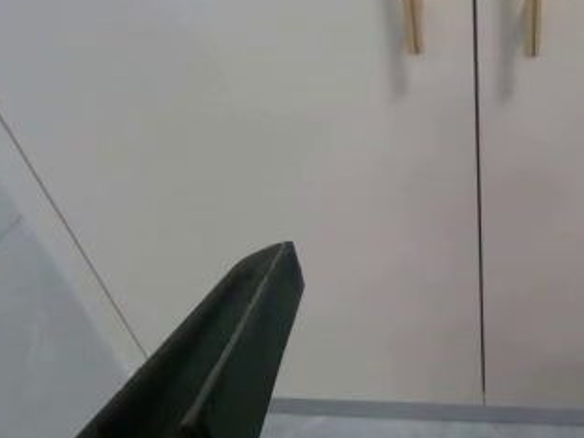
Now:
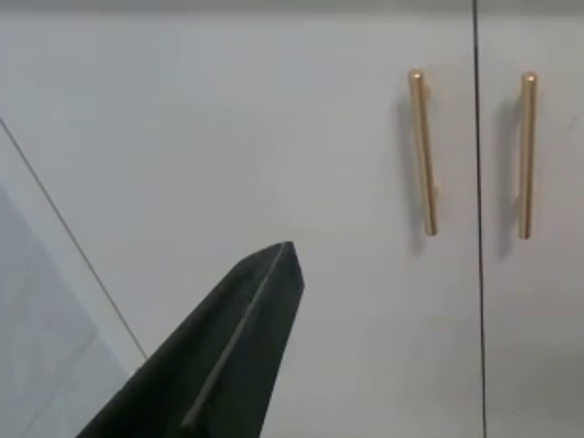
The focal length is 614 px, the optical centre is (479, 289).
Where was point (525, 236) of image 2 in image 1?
[532, 56]
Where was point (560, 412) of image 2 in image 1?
[571, 323]
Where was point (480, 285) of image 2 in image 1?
[476, 140]
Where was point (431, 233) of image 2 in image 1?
[415, 51]
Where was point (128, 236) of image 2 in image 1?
[47, 73]
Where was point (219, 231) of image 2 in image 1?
[158, 63]
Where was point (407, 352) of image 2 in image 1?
[390, 239]
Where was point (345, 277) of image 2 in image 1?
[313, 130]
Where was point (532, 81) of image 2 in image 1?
out of view
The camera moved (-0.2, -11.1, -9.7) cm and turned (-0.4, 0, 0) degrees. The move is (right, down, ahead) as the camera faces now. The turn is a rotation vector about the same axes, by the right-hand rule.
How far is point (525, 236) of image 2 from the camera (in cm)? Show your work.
Match in image 1: (532, 56)
Lens distortion: small
With the camera's turn undone = (532, 56) rotated by (0.4, 0, 0) degrees = (532, 51)
Disparity in y = 51 − 236 = -185 px
Pixels from centre = 51 − 289 = -238 px
Depth = (focal length × move down − pixels from centre × move ahead) / disparity = (614 × (-11.1) − (-238) × (-9.7)) / (-185) = (-6815.4 − 2308.6) / (-185) = -9124 / (-185) = 49.3 cm
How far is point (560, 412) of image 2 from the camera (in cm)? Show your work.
Match in image 1: (571, 323)
Lens distortion: small
With the camera's turn undone = (571, 323) rotated by (0.4, 0, 0) degrees = (571, 319)
Disparity in y = 319 − 412 = -93 px
Pixels from centre = 319 − 289 = 30 px
Depth = (focal length × move down − pixels from centre × move ahead) / disparity = (614 × (-11.1) − 30 × (-9.7)) / (-93) = (-6815.4 − (-291)) / (-93) = -6524.4 / (-93) = 70.2 cm
